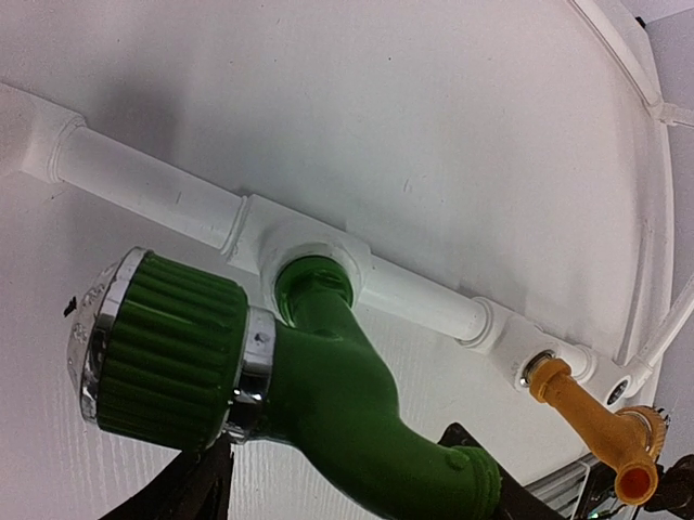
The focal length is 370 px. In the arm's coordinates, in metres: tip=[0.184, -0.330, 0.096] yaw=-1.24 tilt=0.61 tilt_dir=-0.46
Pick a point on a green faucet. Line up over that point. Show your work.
Green faucet: pixel (326, 378)
Going straight down, the gripper lands at: (338, 440)
Offset right in the image ~ -0.008 m
Offset up in the image ~ 0.024 m
Image right, in the arm's axes = (cos(yaw), sin(yaw)) = (cos(-1.24), sin(-1.24)) = (0.325, -0.946)
Image up, in the arm's axes = (-sin(yaw), cos(yaw)) = (0.946, 0.325)
Move = offset right * image right + offset up * image up = -0.008 * (0.325, -0.946) + 0.024 * (0.946, 0.325) = (0.020, 0.015) m
Target = tip + move = (0.184, -0.330) + (0.020, 0.015) = (0.204, -0.315) m
Length of the move = sqrt(0.020**2 + 0.015**2) = 0.025 m
Already lined up (within 0.02 m)? 0.025 >= 0.02, so no
